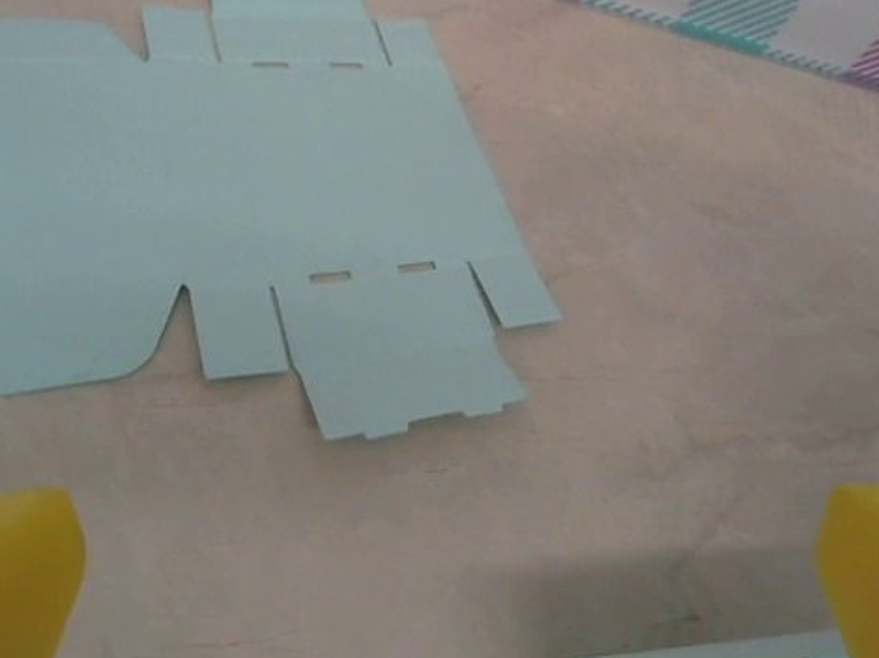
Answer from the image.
**Question:** What depth does the camera see the blank seen at [172, 219] at? Answer in inches.
**Answer:** 13.6

**Question:** Does the blank seen at [172, 219] appear on the left or right relative to the tool tip?
**Answer:** left

